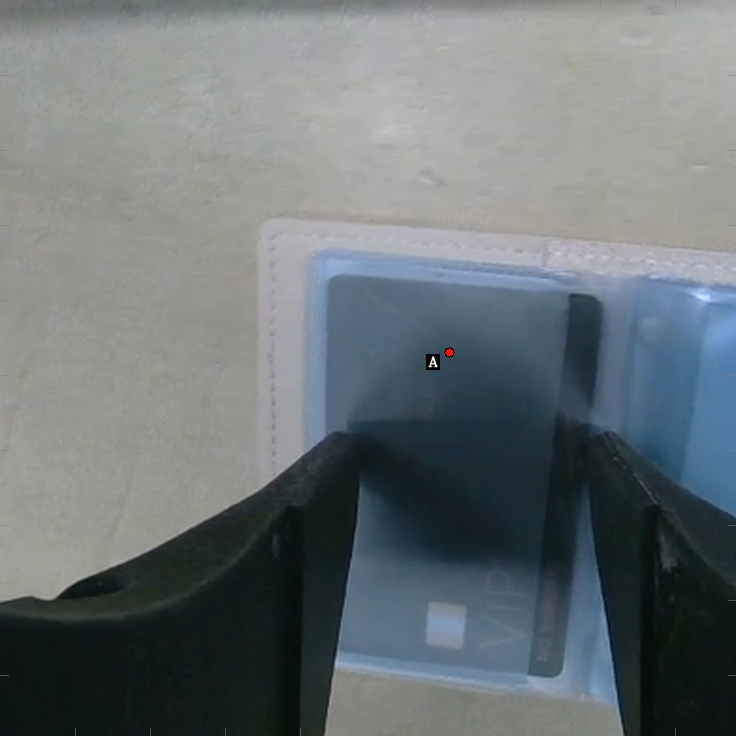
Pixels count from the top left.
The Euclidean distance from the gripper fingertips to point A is 20 mm.
